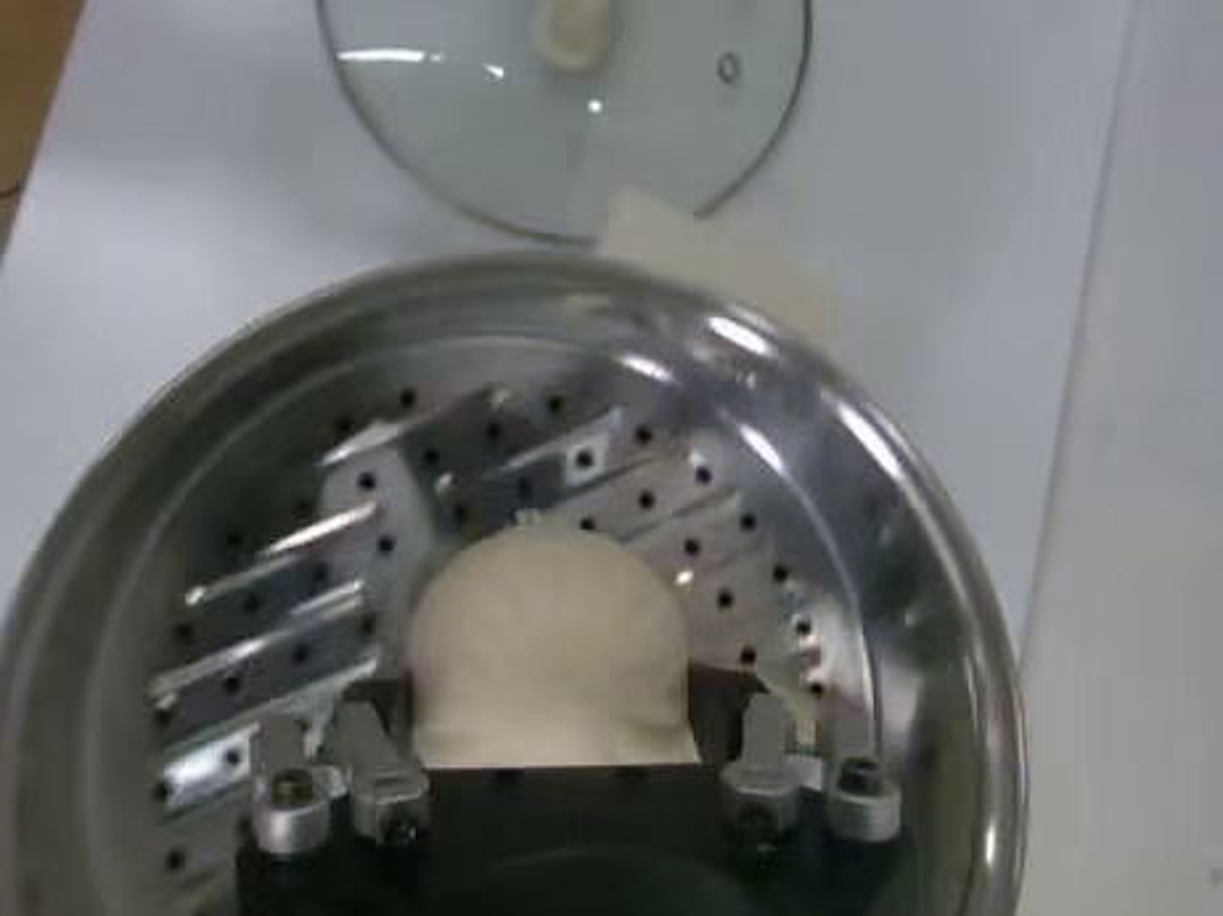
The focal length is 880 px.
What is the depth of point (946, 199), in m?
0.521
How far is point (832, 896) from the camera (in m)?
0.138
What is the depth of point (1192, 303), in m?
0.536
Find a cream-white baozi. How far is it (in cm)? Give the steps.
Pixel: (551, 636)
Endpoints: (406, 646), (686, 638)
Size in pixels = √((686 - 406)² + (646 - 638)²) = 280 px
Physical size ≈ 7.3 cm
Distance = focal length × physical size / size in pixels = 880 × 7.3 / 280 = 22.9 cm
